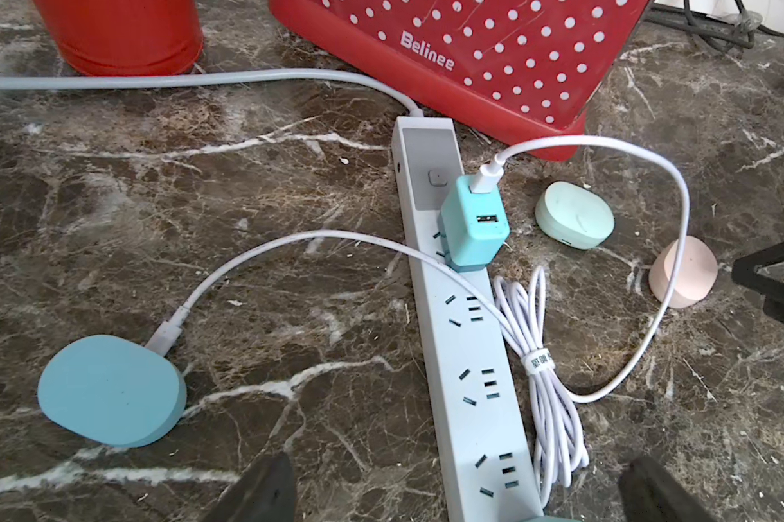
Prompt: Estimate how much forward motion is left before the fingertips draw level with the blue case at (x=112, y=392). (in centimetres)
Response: 8.6 cm forward.

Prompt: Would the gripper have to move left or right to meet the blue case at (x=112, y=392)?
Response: Left, as far as I can tell.

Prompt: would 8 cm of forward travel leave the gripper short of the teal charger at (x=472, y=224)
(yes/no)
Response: yes

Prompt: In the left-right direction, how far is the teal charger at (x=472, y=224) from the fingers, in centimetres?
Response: 1.0 cm to the right to line up with the teal charger at (x=472, y=224).

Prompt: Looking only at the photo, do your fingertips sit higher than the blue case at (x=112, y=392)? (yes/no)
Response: No.

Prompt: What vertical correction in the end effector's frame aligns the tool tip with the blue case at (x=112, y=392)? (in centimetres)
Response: The up/down move of the end effector in its own frame that lines it up with the blue case at (x=112, y=392) is 6.4 cm down.

